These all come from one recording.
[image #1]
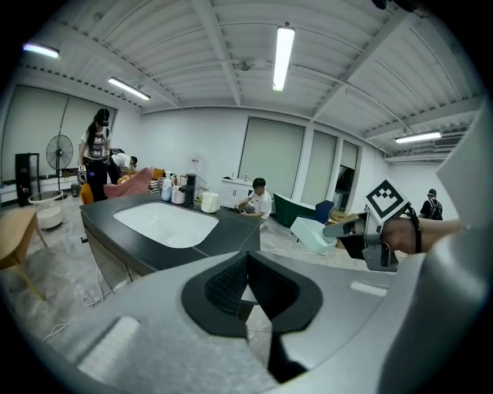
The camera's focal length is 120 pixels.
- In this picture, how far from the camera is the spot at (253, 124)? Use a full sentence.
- Judging by eye, the spot at (253, 124) is 2.91 m from the camera.
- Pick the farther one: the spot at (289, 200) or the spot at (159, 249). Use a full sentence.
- Between the spot at (159, 249) and the spot at (289, 200), the one that lies farther from the camera is the spot at (289, 200).
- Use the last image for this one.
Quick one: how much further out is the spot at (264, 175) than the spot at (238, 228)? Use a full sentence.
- With the spot at (238, 228) set to zero depth, the spot at (264, 175) sits at 2.63 m.
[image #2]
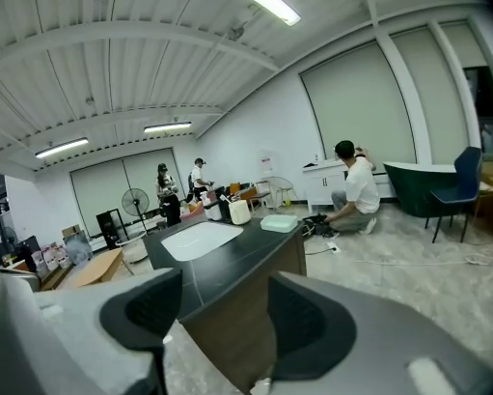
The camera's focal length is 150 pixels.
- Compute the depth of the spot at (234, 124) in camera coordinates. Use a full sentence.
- The camera is separated from the spot at (234, 124) by 3.73 m.
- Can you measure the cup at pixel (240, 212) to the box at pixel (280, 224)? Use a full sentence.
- Measured point to point, the cup at pixel (240, 212) and the box at pixel (280, 224) are 0.19 m apart.
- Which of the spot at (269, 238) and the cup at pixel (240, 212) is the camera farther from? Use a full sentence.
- When the spot at (269, 238) and the cup at pixel (240, 212) are compared by camera distance, the farther is the cup at pixel (240, 212).
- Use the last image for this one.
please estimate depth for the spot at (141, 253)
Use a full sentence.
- Relative to the camera, the spot at (141, 253) sits at a depth of 2.07 m.
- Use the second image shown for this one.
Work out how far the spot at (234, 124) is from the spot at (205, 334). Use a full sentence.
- The straight-line distance between the spot at (234, 124) and the spot at (205, 334) is 4.18 m.
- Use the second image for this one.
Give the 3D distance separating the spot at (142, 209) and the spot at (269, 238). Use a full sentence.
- distance from the spot at (142, 209) to the spot at (269, 238) is roughly 4.16 m
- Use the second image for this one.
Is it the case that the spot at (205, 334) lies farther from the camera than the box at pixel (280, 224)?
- no
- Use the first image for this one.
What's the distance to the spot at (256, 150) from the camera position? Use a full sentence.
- The spot at (256, 150) lies at roughly 3.02 m from the camera.
